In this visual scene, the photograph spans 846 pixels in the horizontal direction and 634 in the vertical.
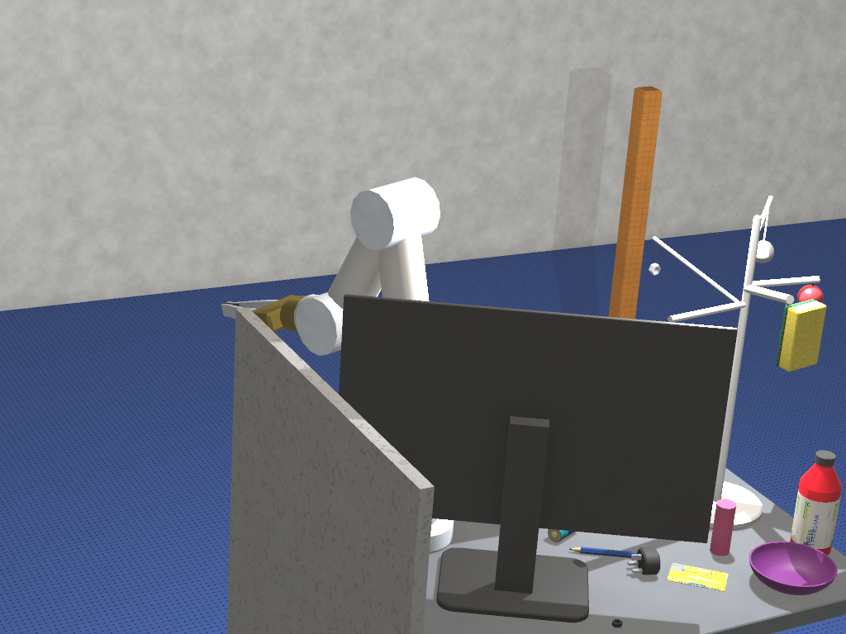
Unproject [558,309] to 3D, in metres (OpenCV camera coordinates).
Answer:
(0.409, -0.021, 5.570)

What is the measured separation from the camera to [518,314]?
2.531m

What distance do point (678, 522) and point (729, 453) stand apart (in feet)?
7.064

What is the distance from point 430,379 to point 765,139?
389.9 cm

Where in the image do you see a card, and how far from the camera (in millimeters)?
[697,577], 2761 millimeters

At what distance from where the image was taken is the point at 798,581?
2763 mm

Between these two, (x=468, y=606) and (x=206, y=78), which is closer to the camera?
(x=468, y=606)

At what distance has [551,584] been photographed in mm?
2699

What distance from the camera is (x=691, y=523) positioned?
2638 mm

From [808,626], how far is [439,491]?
1635 millimetres

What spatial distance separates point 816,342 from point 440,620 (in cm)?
69.6

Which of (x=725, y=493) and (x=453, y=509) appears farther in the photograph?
(x=725, y=493)

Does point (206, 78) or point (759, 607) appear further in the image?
point (206, 78)

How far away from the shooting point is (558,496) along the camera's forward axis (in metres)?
2.636

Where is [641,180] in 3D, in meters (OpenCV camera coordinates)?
(0.495, -0.310, 4.162)

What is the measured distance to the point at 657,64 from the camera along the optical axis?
5934 mm

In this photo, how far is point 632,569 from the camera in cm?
275.2

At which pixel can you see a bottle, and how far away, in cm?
(817, 504), 280.6 cm

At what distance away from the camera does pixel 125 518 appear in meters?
4.240
